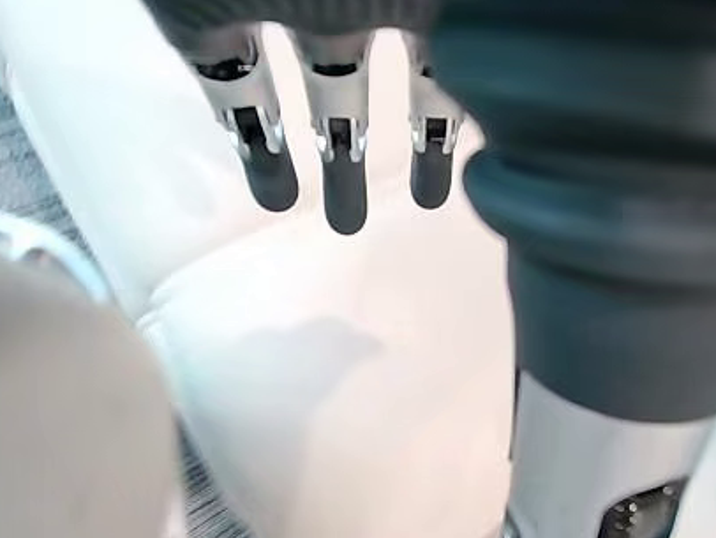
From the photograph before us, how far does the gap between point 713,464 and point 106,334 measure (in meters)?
0.31

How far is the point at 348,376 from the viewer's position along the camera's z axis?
0.23 meters

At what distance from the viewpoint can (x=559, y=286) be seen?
0.177 feet

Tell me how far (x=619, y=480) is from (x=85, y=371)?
0.21 m

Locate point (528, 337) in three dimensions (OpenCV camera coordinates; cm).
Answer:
(2.0, 0.8, 6.2)

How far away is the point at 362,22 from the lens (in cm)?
7.2

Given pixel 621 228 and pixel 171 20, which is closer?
pixel 621 228

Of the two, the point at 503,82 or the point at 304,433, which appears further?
the point at 304,433

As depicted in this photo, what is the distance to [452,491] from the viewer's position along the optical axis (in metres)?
0.23

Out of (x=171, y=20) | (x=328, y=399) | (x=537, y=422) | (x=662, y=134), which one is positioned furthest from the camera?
(x=328, y=399)

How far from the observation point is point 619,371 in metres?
0.05

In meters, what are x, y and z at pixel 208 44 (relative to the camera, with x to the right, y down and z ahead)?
(-0.028, -0.042, 0.112)

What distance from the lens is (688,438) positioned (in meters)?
0.06

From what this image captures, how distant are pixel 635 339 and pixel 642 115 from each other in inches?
0.83

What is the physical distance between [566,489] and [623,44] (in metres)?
0.05

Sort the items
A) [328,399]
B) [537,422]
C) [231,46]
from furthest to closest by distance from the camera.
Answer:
[328,399], [231,46], [537,422]

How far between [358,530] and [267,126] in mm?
169

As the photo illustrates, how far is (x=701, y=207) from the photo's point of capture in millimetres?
46

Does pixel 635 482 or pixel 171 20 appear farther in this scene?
pixel 171 20

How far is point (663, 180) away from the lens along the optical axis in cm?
4.6

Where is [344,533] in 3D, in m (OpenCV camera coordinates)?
(-0.006, 0.116, 0.226)

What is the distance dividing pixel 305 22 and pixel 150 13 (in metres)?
0.03

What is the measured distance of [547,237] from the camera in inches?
2.04
